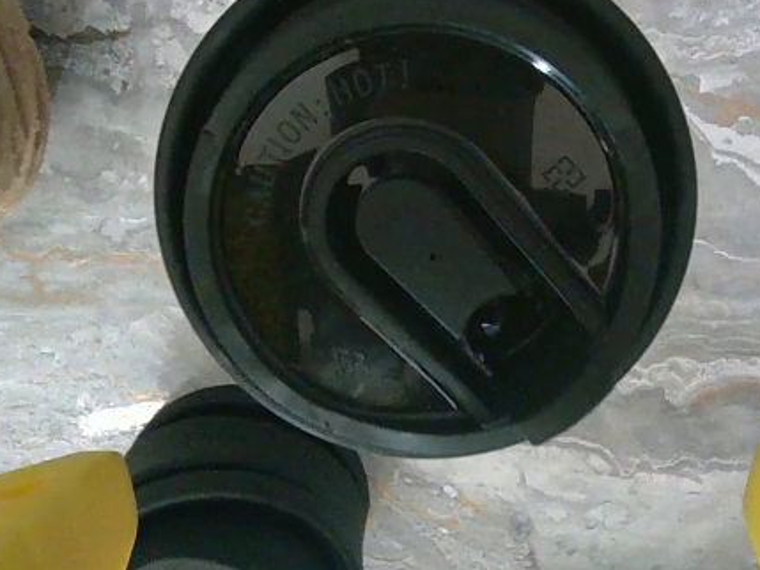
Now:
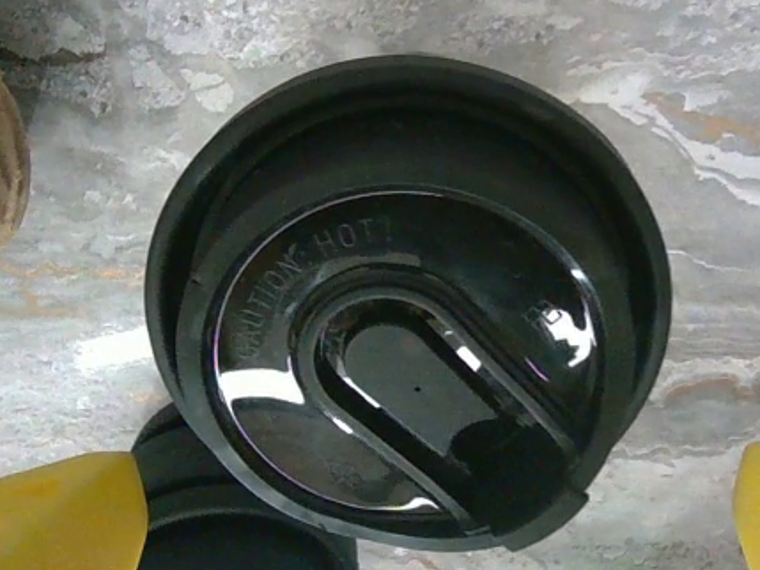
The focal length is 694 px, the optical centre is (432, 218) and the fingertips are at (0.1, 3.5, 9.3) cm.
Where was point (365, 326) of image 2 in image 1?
[379, 183]
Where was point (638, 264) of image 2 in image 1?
[661, 143]
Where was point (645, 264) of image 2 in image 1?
[669, 141]
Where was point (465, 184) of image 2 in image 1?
[481, 23]
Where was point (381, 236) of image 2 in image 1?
[397, 83]
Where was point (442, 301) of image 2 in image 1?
[458, 154]
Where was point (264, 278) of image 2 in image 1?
[277, 131]
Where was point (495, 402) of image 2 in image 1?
[515, 278]
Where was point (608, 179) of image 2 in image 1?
[627, 49]
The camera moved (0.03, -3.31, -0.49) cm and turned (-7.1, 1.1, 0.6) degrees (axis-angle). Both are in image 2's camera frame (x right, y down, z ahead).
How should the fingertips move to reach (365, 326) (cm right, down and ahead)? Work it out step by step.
Match in image 1: (379, 183)
Lens distortion: small
Corrected for the turn = (379, 183) rotated by (7.1, -1.1, -0.6) degrees = (364, 96)
Parallax in y = 96 - 326 = -230 px
Pixels from centre = 96 - 218 = -122 px
Depth = (focal length × move down - pixels from centre × move ahead) / parallax = (694 × (-3.31) - (-122) × (-0.49)) / (-230) = (-2297.14 - 59.78) / (-230) = -2356.92 / (-230) = 10.2 cm
Right of the camera = (x - centre x) × depth / focal length = (365 - 432) × 10.2 / 694 = -1.0 cm
Down from the camera = (y - centre y) × depth / focal length = (326 - 218) × 10.2 / 694 = 1.6 cm
Offset = (right, down, depth) - fingertips = (-1.0, 1.6, 10.2) - (0.1, 3.5, 9.3) = (-1.1, -1.9, 0.9) cm
Between the fingers? no
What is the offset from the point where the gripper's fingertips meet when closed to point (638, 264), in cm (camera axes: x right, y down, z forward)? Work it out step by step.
Match in image 1: (661, 143)
Lens distortion: small
Corrected for the turn = (661, 143) rotated by (7.1, -1.1, -0.6) degrees = (650, 53)
Parallax in y = 53 - 264 = -211 px
Pixels from centre = 53 - 218 = -165 px
Depth = (focal length × move down - pixels from centre × move ahead) / parallax = (694 × (-3.31) - (-165) × (-0.49)) / (-211) = (-2297.14 - 80.85) / (-211) = -2377.99 / (-211) = 11.3 cm
Right of the camera = (x - centre x) × depth / focal length = (638 - 432) × 11.3 / 694 = 3.4 cm
Down from the camera = (y - centre y) × depth / focal length = (264 - 218) × 11.3 / 694 = 0.7 cm
Offset = (right, down, depth) - fingertips = (3.4, 0.7, 11.3) - (0.1, 3.5, 9.3) = (3.3, -2.8, 2.0) cm
Between the fingers? no
